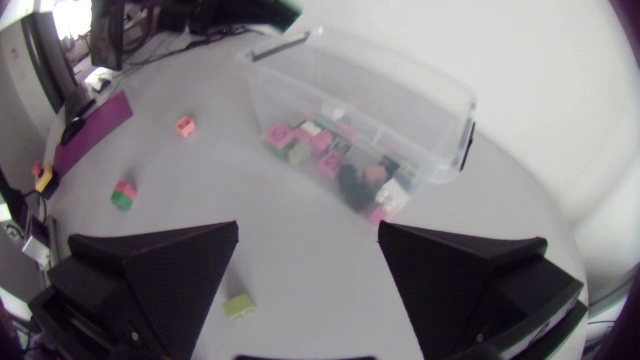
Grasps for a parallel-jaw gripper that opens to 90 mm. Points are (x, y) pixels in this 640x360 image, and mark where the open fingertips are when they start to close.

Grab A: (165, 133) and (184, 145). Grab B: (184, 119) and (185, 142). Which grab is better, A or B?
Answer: B

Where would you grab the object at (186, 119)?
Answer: [[176, 134], [197, 124]]

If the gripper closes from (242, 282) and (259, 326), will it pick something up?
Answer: Yes

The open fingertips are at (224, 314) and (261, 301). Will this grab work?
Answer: Yes

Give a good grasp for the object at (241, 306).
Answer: [[234, 292], [250, 322]]

